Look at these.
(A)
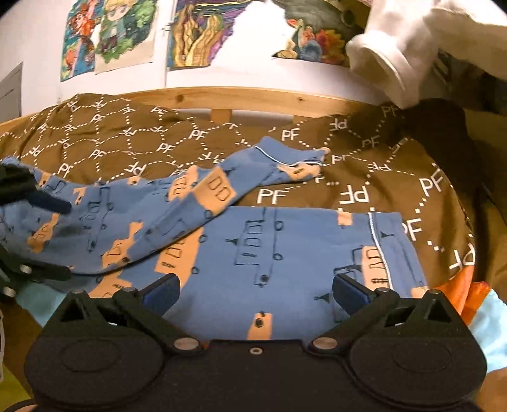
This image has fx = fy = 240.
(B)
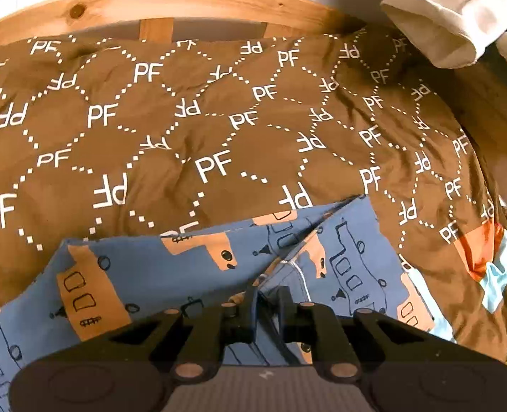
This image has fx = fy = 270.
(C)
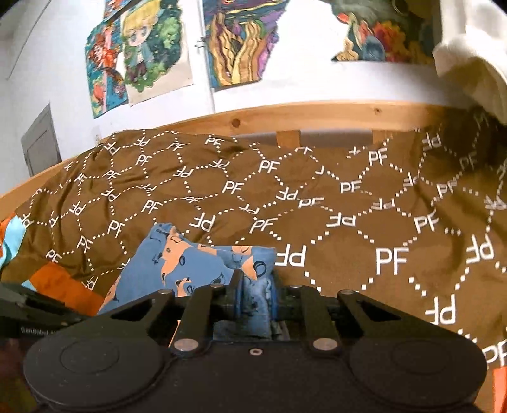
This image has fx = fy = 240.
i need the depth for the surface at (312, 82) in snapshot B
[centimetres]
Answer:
Close to 33.4 centimetres.
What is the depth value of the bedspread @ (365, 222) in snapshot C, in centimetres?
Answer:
24.2 centimetres from the camera.
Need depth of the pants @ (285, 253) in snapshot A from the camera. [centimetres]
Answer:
Looks like 22.5 centimetres.
